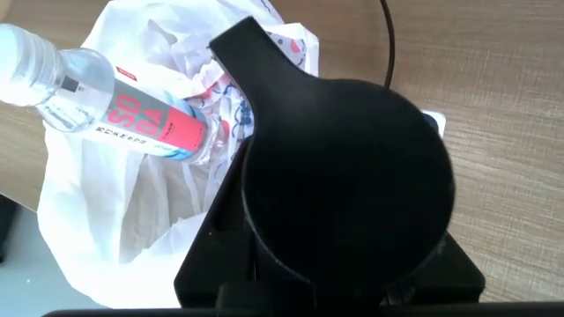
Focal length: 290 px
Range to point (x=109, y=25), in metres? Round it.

About 0.25 metres

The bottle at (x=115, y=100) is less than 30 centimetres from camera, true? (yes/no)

Yes

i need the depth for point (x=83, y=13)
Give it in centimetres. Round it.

About 48 centimetres

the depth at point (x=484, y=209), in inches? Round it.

About 9 inches

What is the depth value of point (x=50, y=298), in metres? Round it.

About 1.30 metres

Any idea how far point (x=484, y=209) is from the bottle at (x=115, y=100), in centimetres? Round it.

About 29 centimetres

